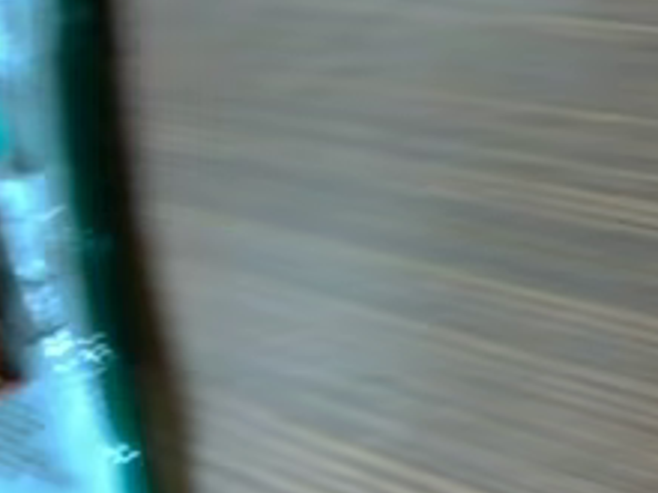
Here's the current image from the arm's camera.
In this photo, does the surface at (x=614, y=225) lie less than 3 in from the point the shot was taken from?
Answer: No
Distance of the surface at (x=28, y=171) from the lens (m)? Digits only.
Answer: 0.216
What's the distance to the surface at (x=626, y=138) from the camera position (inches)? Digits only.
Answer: 5.9
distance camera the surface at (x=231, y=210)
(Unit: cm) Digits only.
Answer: 20.7
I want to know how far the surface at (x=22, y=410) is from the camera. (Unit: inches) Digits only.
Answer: 10.2
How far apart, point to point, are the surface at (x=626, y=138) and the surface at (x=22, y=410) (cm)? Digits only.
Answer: 17.6
